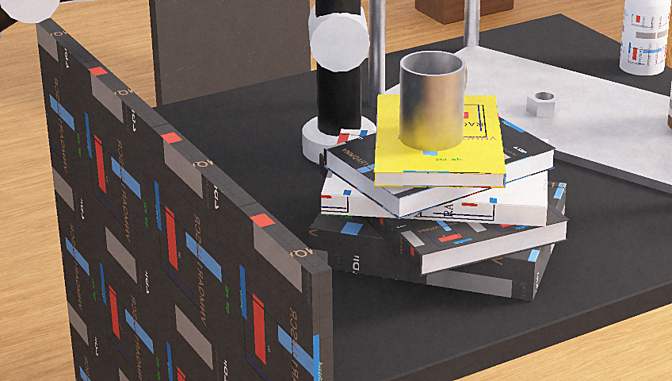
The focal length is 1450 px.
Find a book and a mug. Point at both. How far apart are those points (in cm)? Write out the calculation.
Book: pixel (444, 165), depth ≈ 144.9 cm
Mug: pixel (432, 100), depth ≈ 145.1 cm
Gap in the image plane ≈ 6.6 cm
Depth gap = 145.1 − 144.9 = 0.2 cm
Total distance = √(gap in the image plane² + depth gap²) = √(6.6² + 0.2²) = 6.6 cm
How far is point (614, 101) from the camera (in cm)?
188.2
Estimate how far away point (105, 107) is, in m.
1.630
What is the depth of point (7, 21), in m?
1.655
